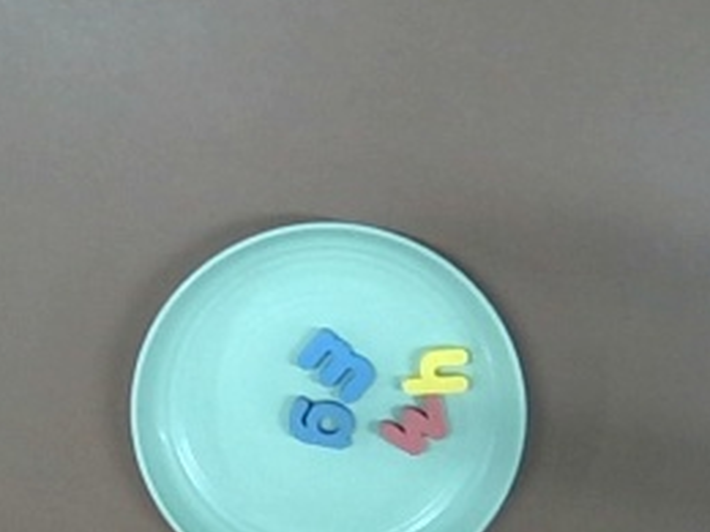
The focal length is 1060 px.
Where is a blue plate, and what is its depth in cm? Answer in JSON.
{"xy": [304, 516], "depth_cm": 57.0}
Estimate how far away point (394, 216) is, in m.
0.541
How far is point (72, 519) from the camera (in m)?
0.578
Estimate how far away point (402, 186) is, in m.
0.539
